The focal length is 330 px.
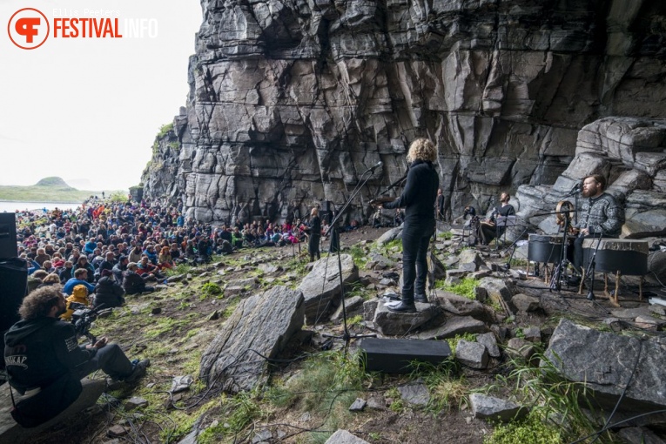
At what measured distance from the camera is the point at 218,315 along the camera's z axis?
24.8ft

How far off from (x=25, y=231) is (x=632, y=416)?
1087 inches

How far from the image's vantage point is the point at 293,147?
80.8 ft

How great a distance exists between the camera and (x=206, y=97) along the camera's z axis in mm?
24703

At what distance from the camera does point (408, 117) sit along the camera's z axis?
2181 cm

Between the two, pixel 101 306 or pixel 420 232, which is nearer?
pixel 420 232

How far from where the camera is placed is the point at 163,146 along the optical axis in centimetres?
3656

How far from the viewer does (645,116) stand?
640 inches

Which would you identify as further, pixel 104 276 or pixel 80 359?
pixel 104 276

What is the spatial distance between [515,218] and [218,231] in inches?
615

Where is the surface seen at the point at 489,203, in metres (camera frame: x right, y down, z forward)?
(9.35, -1.12, 19.47)

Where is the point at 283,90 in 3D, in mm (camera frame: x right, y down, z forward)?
(-3492, -9221, 22969)

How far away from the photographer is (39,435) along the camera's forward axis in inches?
156

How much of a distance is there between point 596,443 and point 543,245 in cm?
421

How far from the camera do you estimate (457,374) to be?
11.7 feet

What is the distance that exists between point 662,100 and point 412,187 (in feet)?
64.9

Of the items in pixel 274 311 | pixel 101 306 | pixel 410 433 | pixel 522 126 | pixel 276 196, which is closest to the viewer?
pixel 410 433

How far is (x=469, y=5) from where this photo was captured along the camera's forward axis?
632 inches

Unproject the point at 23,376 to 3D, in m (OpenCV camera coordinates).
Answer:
(-3.55, 1.77, 3.75)

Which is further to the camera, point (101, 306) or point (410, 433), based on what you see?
point (101, 306)

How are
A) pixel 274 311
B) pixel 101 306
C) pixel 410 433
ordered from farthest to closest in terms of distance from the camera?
pixel 101 306, pixel 274 311, pixel 410 433

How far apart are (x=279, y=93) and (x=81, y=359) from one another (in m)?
21.6

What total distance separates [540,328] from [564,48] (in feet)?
59.8
